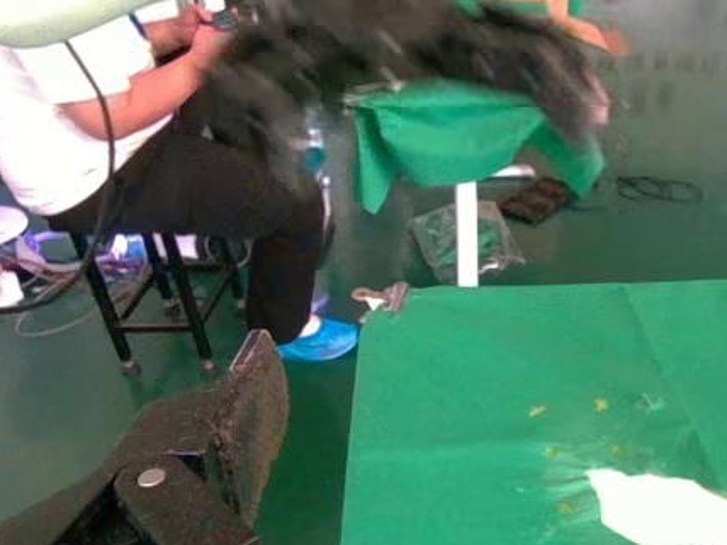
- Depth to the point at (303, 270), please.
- About 1681 mm
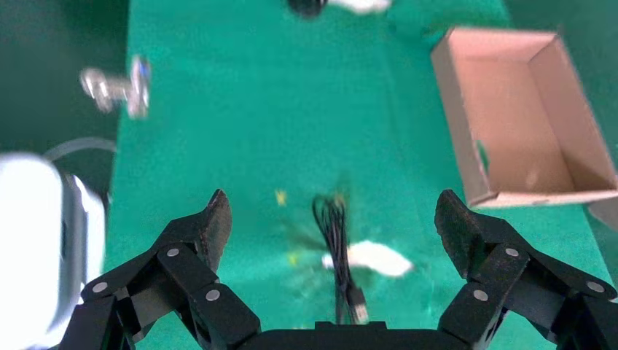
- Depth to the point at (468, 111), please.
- About 408 mm
